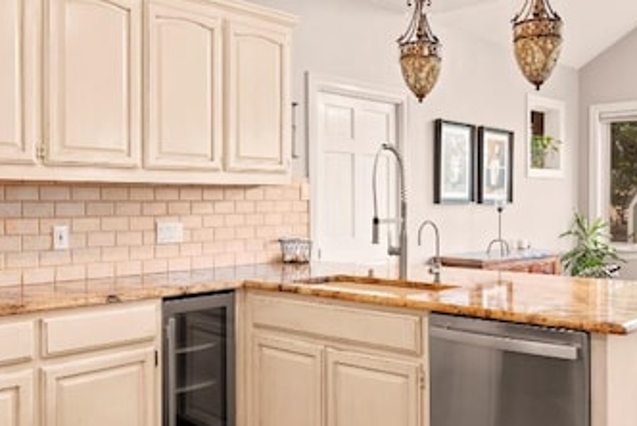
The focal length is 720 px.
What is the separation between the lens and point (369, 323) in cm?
277

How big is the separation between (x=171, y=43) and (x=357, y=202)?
1915 mm

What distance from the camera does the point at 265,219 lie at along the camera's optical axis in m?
4.13

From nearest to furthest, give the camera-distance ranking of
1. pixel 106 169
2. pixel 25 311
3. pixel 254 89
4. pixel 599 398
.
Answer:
pixel 599 398 < pixel 25 311 < pixel 106 169 < pixel 254 89

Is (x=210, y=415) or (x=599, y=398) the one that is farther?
(x=210, y=415)

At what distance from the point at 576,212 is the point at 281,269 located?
14.6 feet

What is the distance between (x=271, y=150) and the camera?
12.3 ft

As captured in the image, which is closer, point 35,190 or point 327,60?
point 35,190

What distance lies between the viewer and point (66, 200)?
3.27m

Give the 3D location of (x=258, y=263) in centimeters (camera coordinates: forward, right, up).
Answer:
(407, -34, -28)

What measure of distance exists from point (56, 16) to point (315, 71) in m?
1.83

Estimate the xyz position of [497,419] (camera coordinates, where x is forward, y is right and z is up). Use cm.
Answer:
(240, 60, -69)

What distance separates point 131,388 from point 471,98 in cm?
384

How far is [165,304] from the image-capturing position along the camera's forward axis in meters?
3.01

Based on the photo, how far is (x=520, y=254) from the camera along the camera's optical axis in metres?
5.81

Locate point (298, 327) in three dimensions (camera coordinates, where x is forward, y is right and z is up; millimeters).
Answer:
(3052, -82, -479)

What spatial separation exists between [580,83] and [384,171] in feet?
10.7

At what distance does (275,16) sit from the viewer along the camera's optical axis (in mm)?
3698

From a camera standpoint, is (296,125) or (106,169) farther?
(296,125)

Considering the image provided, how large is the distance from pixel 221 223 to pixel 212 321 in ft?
2.65

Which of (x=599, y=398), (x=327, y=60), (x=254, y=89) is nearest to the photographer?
(x=599, y=398)

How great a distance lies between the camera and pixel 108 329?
2.82 meters

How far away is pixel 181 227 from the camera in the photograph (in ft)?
12.2
